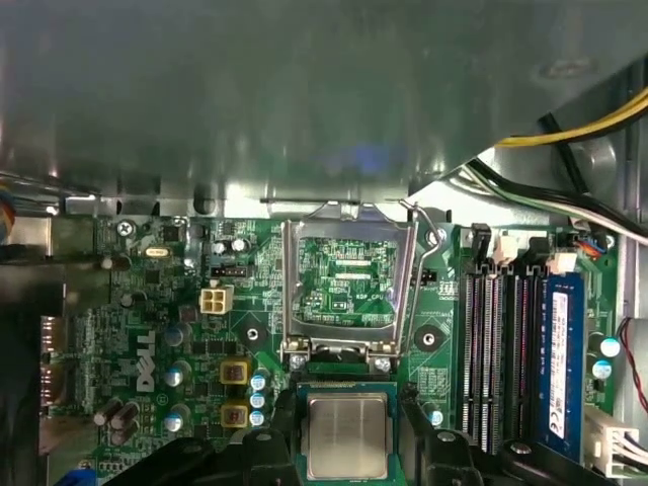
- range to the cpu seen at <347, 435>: 15 cm
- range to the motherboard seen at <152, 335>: 17 cm
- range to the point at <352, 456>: 15 cm
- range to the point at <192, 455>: 10 cm
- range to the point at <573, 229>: 17 cm
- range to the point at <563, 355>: 15 cm
